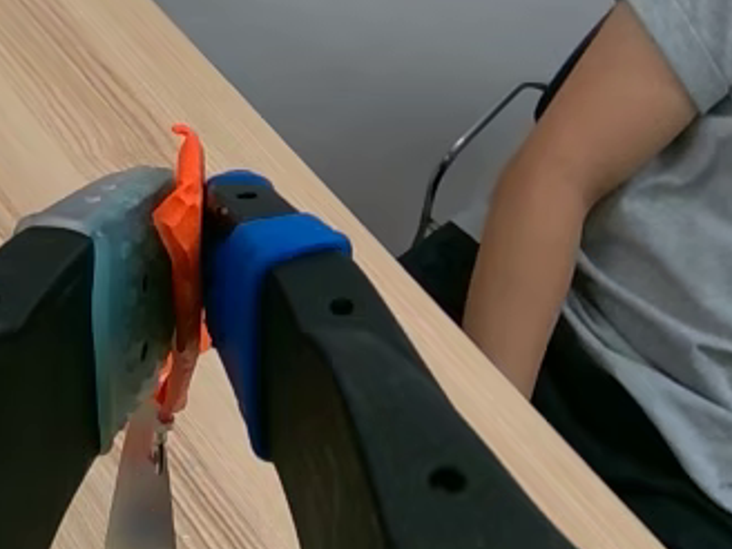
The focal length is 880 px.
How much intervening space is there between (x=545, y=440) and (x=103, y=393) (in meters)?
0.48

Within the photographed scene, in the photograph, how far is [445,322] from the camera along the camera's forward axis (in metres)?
0.58

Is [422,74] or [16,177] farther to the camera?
[422,74]

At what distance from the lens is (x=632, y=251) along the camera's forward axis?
76.0cm

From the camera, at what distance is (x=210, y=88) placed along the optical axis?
628 millimetres

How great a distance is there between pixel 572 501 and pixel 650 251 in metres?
0.28

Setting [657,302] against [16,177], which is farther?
[657,302]

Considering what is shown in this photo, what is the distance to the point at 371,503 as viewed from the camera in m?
0.07

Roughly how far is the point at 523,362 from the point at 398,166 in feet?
1.61

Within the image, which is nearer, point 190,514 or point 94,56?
point 190,514

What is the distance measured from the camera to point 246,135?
61.3cm

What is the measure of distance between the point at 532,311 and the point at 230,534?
1.191 ft

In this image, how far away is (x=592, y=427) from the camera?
2.600 ft

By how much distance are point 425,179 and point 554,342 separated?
0.45 meters

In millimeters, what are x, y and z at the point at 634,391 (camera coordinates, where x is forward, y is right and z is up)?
(754, 218, -94)

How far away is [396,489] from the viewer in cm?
6.8

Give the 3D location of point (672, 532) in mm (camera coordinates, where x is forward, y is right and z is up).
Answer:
(760, 247, -207)

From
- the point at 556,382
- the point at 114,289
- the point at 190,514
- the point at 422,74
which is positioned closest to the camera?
the point at 114,289

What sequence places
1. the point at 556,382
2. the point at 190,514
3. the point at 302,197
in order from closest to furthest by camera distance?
the point at 190,514 < the point at 302,197 < the point at 556,382

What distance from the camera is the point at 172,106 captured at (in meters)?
0.60

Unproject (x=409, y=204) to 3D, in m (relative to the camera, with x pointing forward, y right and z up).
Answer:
(1.225, 0.058, 0.099)

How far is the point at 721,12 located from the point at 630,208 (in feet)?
0.57

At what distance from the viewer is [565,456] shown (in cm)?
55.5
